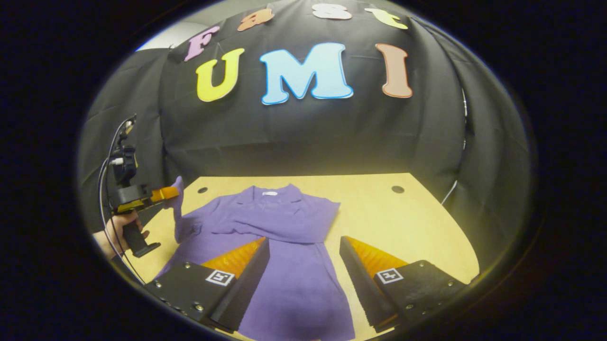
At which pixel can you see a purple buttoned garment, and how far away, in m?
(284, 227), 0.348 m

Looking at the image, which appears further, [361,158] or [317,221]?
[361,158]

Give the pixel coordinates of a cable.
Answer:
(101, 189)

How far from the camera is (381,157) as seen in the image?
0.570 m

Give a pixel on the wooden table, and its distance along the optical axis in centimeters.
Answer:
[403, 222], 33.3 centimeters

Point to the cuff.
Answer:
(179,183)

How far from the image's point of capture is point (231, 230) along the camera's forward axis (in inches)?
14.28

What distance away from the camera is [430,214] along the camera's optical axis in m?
0.332

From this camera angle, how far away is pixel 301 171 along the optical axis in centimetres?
64.8

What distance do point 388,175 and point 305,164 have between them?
357 millimetres

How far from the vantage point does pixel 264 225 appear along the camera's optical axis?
0.376 m

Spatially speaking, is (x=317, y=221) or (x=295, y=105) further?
(x=295, y=105)

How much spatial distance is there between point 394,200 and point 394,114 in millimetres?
363

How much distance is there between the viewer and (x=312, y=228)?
32.8cm

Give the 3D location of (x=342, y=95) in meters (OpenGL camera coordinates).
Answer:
(0.133, 0.310, -0.452)

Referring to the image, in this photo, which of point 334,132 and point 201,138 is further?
point 201,138

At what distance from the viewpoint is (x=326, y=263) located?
252mm

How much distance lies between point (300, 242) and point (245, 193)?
0.324 metres

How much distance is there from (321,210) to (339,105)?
401 mm

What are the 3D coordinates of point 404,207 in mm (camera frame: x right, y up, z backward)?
(308, -113, -389)

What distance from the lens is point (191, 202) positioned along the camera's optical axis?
1.644ft
